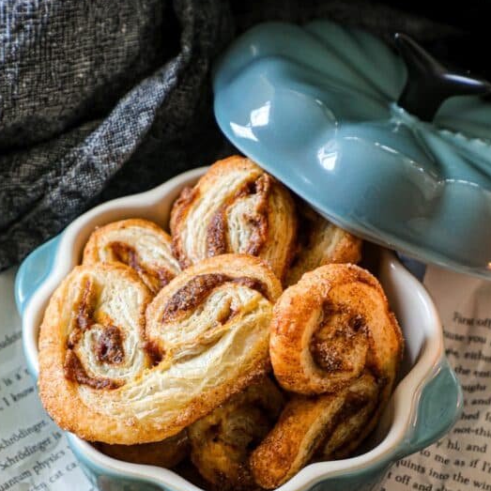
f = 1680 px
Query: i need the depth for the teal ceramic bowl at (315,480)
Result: 42.2 centimeters
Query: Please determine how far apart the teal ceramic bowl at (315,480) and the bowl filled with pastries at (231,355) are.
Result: 3.9 centimeters
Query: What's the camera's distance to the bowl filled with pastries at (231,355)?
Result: 41.3 centimeters
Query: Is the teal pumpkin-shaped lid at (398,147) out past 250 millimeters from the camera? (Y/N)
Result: Y
